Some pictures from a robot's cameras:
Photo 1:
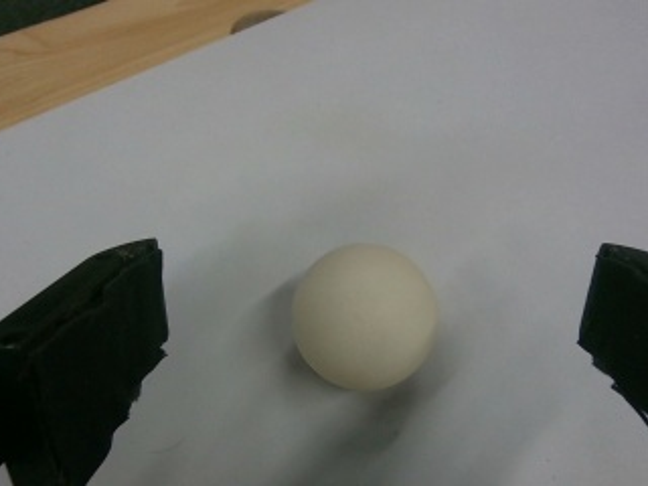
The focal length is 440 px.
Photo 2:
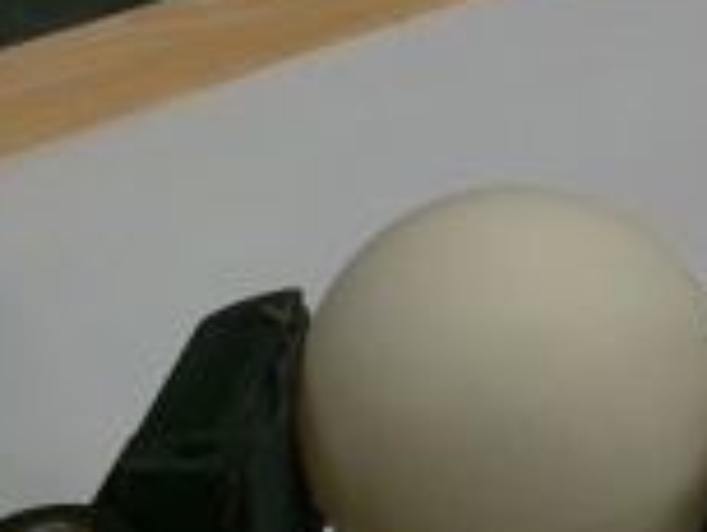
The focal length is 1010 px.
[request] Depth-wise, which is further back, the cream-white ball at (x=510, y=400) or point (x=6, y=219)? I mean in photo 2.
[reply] Point (x=6, y=219) is further away.
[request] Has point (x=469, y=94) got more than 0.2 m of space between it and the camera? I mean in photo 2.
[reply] yes
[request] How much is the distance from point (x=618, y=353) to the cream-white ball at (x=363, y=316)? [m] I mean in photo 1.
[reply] ~0.053 m
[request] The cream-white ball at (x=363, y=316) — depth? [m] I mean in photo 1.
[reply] 0.107 m or so.
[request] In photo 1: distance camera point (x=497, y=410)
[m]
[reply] It's roughly 0.130 m from the lens.
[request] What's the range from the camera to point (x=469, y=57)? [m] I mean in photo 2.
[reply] 0.394 m from the camera.
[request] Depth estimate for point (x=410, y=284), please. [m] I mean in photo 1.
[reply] 0.112 m, roughly.
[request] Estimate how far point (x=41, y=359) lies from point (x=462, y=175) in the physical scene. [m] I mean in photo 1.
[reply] The distance is about 0.161 m.
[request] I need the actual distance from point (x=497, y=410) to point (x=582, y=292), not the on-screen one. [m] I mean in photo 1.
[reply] About 0.057 m, straight-line.
